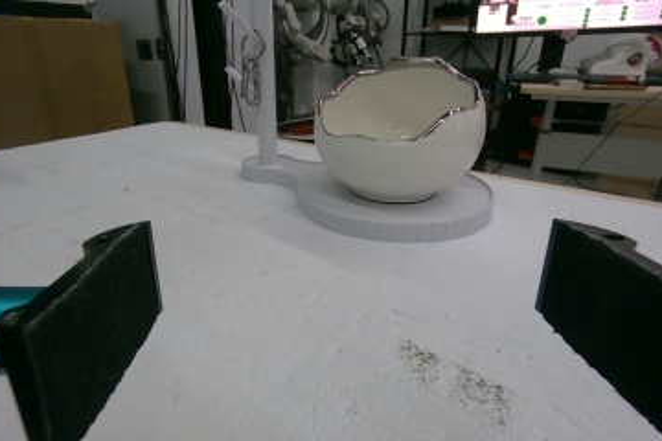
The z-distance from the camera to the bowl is 14.4 inches.
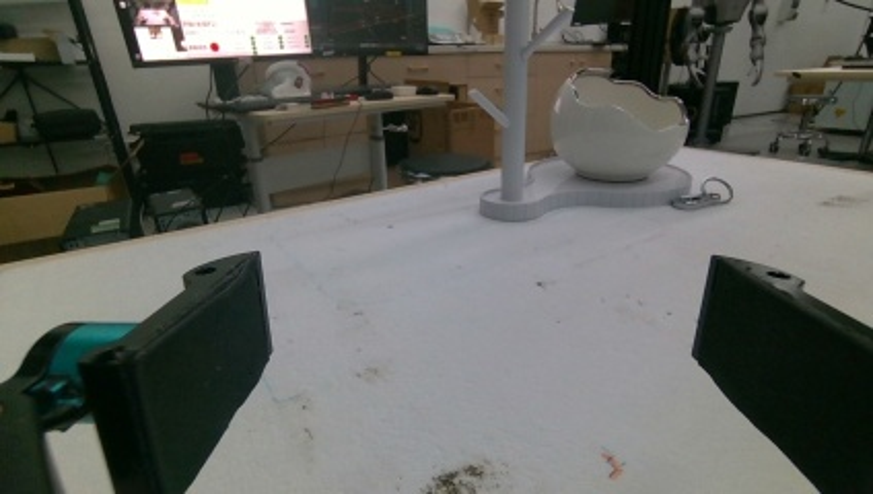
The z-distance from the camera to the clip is 16.7 inches.
